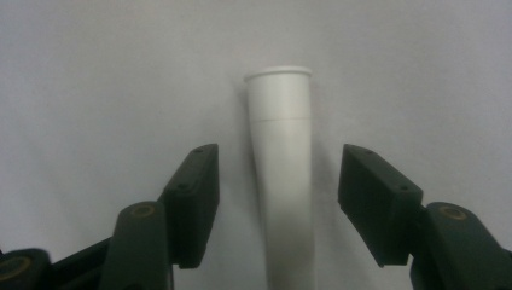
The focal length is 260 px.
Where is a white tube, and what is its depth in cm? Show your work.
Pixel: (281, 175)
Edges: (257, 179), (310, 177)
Span in the image = sqrt((310 - 257)**2 + (179 - 177)**2) = 53 px
Actual span ~ 1.8 cm
Distance from the camera = focal length * actual span / span in the image = 260 * 1.8 / 53 = 8.8 cm
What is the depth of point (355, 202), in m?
0.086
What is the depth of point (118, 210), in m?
0.124
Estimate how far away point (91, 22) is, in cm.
11.9
